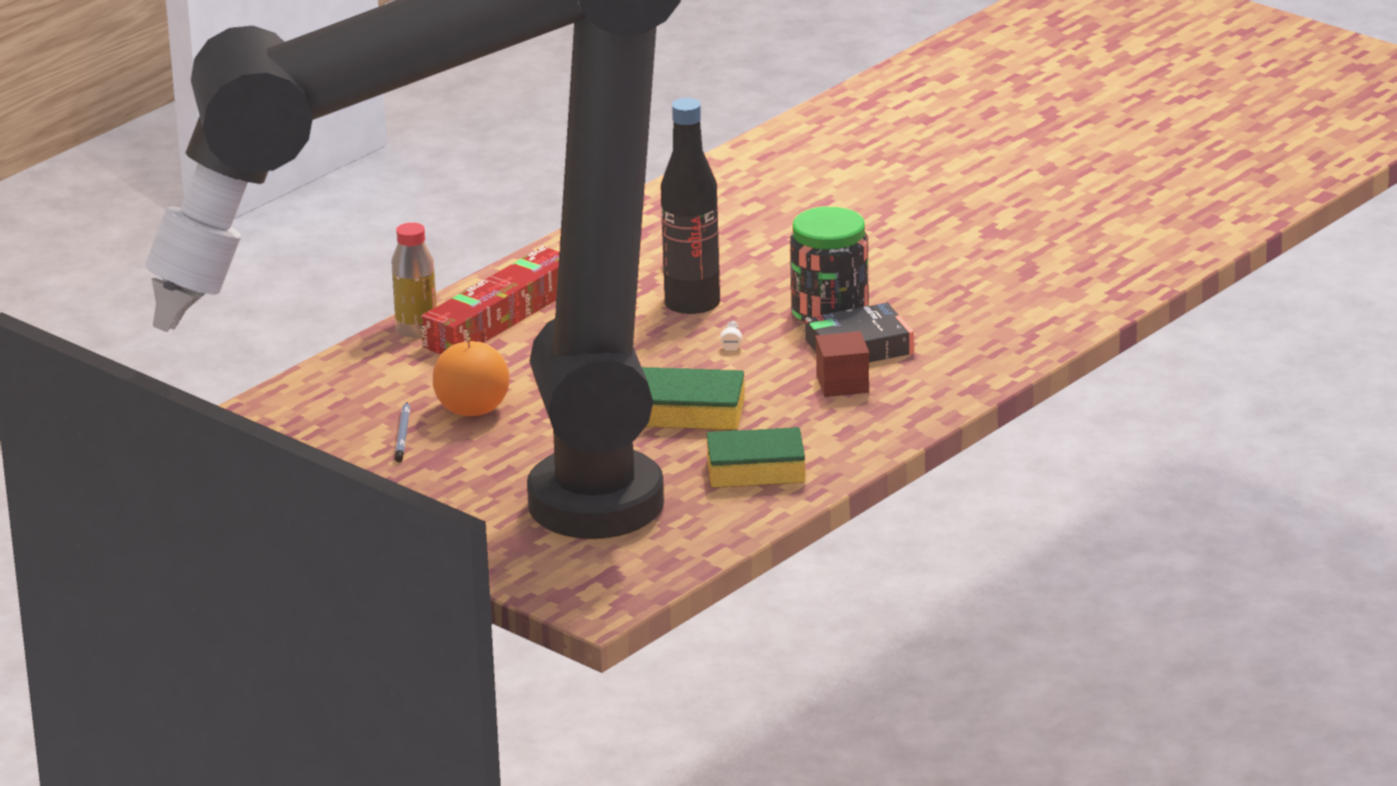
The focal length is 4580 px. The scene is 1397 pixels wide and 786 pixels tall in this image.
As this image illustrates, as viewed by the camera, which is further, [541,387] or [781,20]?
[781,20]

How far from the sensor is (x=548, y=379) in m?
4.383

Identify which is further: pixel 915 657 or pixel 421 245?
pixel 915 657

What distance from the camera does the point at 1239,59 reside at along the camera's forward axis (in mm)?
5377

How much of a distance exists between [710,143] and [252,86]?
305.5cm

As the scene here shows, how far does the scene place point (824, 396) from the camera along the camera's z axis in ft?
15.342

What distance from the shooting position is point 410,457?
4.590 m

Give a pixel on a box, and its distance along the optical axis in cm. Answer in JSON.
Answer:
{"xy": [493, 302], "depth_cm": 479.7}

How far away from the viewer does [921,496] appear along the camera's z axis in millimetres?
6227

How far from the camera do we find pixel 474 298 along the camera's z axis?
189.23 inches

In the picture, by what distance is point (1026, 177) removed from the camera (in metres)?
5.115

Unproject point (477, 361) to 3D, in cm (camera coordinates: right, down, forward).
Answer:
(-22.3, -3.2, 462.3)

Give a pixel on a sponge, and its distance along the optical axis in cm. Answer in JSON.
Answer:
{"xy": [696, 397], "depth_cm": 461.6}

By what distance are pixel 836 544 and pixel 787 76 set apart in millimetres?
1503

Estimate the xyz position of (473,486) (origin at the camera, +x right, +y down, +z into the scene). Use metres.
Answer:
(-0.223, 0.092, 4.535)

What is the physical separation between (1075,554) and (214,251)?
6.824 ft

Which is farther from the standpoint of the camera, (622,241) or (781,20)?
(781,20)

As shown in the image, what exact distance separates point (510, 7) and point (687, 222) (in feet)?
2.097

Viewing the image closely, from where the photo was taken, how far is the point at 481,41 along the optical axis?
4216 millimetres
